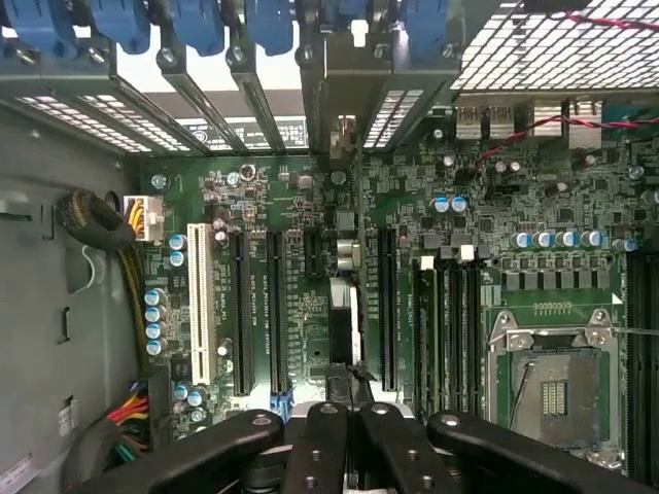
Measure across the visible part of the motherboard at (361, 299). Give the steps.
Actual size ~ 27.1 cm
Opposite edges: (146, 299), (626, 299)
Apparent size = 626 - 146 = 480 px
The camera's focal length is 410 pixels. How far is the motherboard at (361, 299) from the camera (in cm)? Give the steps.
Depth = focal length * actual size / apparent size = 410 * 27.1 / 480 = 23.1 cm
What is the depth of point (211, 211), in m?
0.226
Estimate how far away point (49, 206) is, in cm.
16.0
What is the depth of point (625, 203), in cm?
23.0
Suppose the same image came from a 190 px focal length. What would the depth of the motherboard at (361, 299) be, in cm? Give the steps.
Depth = focal length * actual size / apparent size = 190 * 27.1 / 480 = 10.7 cm
